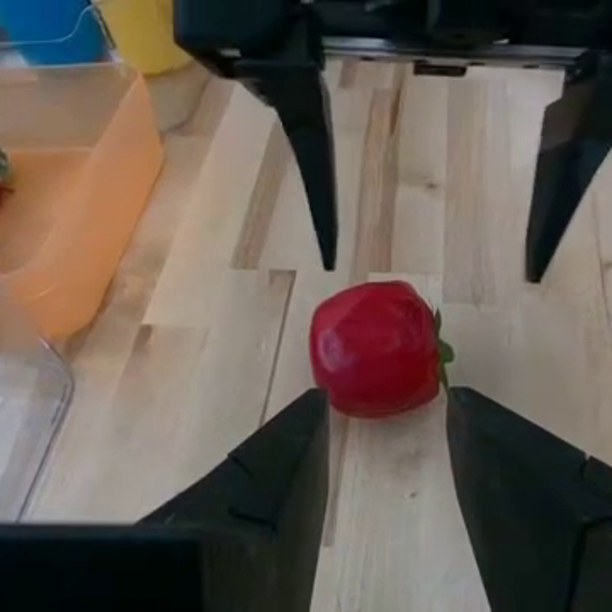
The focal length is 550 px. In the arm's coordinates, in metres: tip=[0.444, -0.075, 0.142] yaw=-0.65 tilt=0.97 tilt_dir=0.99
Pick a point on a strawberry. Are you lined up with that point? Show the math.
Strawberry: at (378, 347)
Spot straight below the gripper: (403, 565)
Offset right in the picture ≈ -0.005 m
Offset up in the picture ≈ 0.075 m
Picture right, in the arm's axes = (cos(yaw), sin(yaw)) = (cos(-0.65), sin(-0.65)) = (0.796, -0.605)
Picture up, in the arm's axes = (-sin(yaw), cos(yaw)) = (0.605, 0.796)
Move = offset right × picture right + offset up × picture up = -0.005 × (0.796, -0.605) + 0.075 × (0.605, 0.796) = (0.041, 0.063) m
Target = tip + move = (0.444, -0.075) + (0.041, 0.063) = (0.485, -0.012) m
Distance to move = √(0.041² + 0.063²) = 0.075 m
Lined up (within 0.02 m)? 0.075 ≥ 0.02, so no
